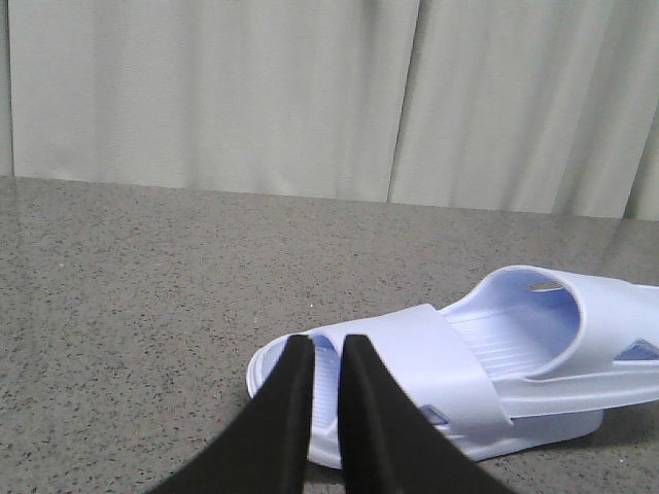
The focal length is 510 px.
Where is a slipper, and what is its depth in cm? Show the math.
Location: (516, 367)
Endpoints: (478, 285), (488, 457)
Size in the image = √((488 - 478)² + (457 - 285)²) = 172 px
Physical size ≈ 11.0 cm
Depth = focal length × physical size / size in the image = 510 × 11.0 / 172 = 32.6 cm
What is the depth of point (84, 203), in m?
0.518
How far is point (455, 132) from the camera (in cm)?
64.7
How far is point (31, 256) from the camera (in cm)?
41.4
